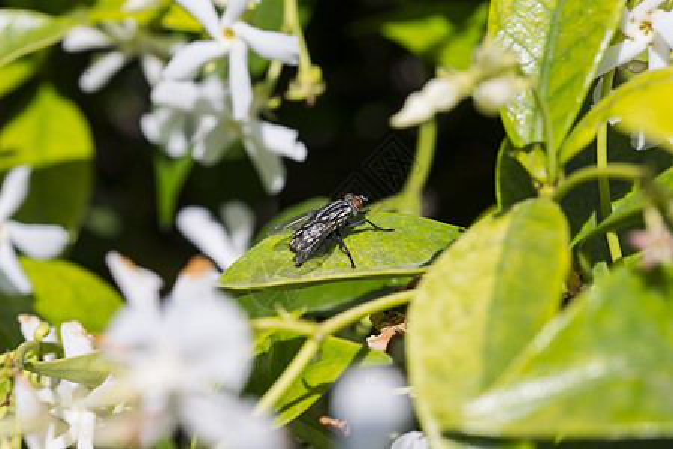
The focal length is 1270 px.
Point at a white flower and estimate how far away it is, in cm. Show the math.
Pixel: (217, 129)
Edges: (153, 102), (299, 160)
Size in pixels = sqrt((299 - 153)^2 + (160 - 102)^2) = 157 px
True size ≈ 2.0 cm
Depth = focal length * true size / size in pixels = 1270 * 2.0 / 157 = 16.2 cm
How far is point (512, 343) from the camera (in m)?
0.092
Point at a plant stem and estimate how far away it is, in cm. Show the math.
Pixel: (604, 180)
Edges: (603, 77), (612, 262)
Size in pixels = sqrt((612 - 603)^2 + (262 - 77)^2) = 185 px
True size ≈ 1.6 cm
Depth = focal length * true size / size in pixels = 1270 * 1.6 / 185 = 11.0 cm
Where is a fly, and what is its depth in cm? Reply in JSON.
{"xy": [325, 226], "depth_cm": 12.1}
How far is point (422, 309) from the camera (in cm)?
9.6
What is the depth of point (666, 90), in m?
0.097
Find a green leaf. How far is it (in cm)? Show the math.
Pixel: (337, 264)
Edges: (220, 279), (459, 234)
Size in pixels = sqrt((459 - 220)^2 + (279 - 234)^2) = 243 px
True size ≈ 2.2 cm
Depth = focal length * true size / size in pixels = 1270 * 2.2 / 243 = 11.5 cm
